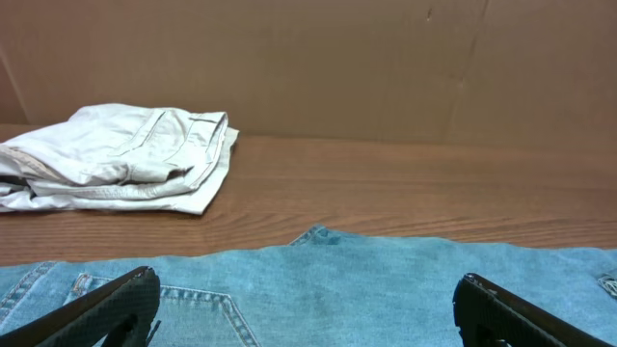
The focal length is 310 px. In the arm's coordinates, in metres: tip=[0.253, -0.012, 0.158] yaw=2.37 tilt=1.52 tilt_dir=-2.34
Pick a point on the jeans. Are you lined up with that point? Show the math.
Jeans: at (339, 289)
Going straight down, the gripper lands: below the picture
Offset right in the picture ≈ 0.047 m
Offset up in the picture ≈ 0.144 m
Picture right, in the arm's axes = (cos(yaw), sin(yaw)) = (cos(2.37), sin(2.37)) = (-0.717, 0.697)
Picture up, in the arm's axes = (-sin(yaw), cos(yaw)) = (-0.697, -0.717)
Move = offset right × picture right + offset up × picture up = 0.047 × (-0.717, 0.697) + 0.144 × (-0.697, -0.717) = (-0.134, -0.070) m
Goal = tip + move = (0.253, -0.012) + (-0.134, -0.070) = (0.119, -0.082) m
Length of the move = √((-0.134)² + (-0.070)²) = 0.151 m
Lined up (within 0.02 m)? 0.151 ≥ 0.02, so no
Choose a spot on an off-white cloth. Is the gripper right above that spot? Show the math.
Off-white cloth: at (129, 157)
Going straight down, the gripper lands: below the picture
Offset right in the picture ≈ -0.230 m
Offset up in the picture ≈ 0.307 m
Picture right, in the arm's axes = (cos(yaw), sin(yaw)) = (cos(2.37), sin(2.37)) = (-0.717, 0.697)
Picture up, in the arm's axes = (-sin(yaw), cos(yaw)) = (-0.697, -0.717)
Move = offset right × picture right + offset up × picture up = -0.230 × (-0.717, 0.697) + 0.307 × (-0.697, -0.717) = (-0.049, -0.380) m
Goal = tip + move = (0.253, -0.012) + (-0.049, -0.380) = (0.204, -0.392) m
Length of the move = √((-0.049)² + (-0.380)²) = 0.383 m
Lined up (within 0.02 m)? 0.383 ≥ 0.02, so no
